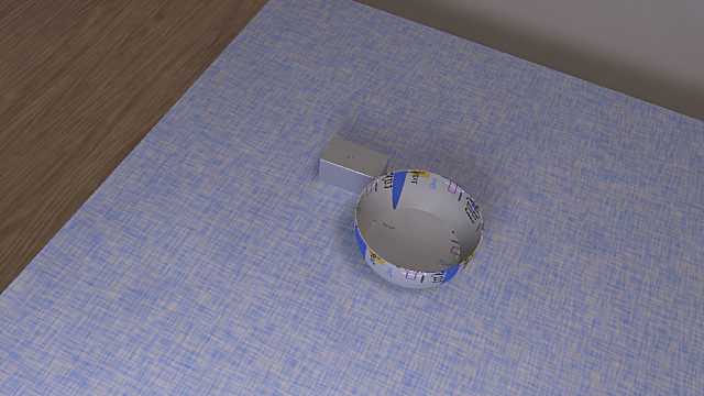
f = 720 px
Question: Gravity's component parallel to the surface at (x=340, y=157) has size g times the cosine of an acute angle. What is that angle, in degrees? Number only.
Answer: 90

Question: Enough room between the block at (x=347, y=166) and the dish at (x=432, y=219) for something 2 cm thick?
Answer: No

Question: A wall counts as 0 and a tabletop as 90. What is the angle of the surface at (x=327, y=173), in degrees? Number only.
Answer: 0

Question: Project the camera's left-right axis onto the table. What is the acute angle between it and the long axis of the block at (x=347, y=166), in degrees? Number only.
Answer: 21

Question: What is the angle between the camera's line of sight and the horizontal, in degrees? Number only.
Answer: 51

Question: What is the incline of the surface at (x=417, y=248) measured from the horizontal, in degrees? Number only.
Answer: 0

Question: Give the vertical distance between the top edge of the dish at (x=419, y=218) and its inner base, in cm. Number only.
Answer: 5

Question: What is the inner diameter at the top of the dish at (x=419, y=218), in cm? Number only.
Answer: 13

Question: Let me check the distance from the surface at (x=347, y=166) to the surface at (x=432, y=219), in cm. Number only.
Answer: 11

